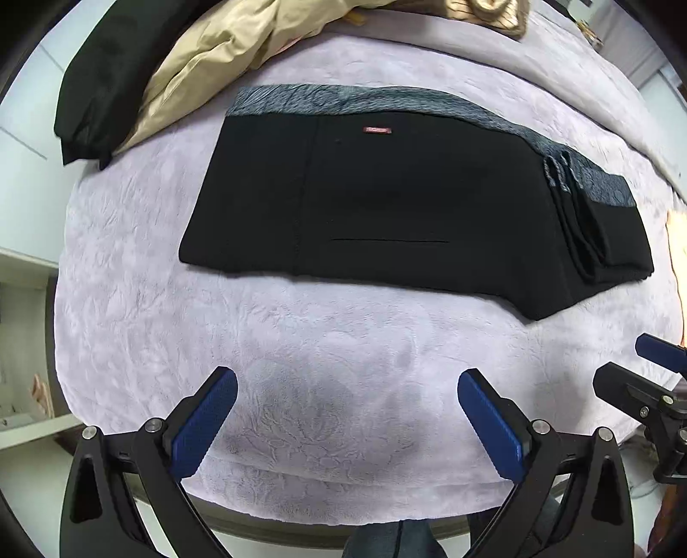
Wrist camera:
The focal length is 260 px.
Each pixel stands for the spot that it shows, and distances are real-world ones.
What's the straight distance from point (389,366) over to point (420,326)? 4 cm
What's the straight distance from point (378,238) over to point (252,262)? 10 cm
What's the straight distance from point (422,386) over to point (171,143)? 35 cm
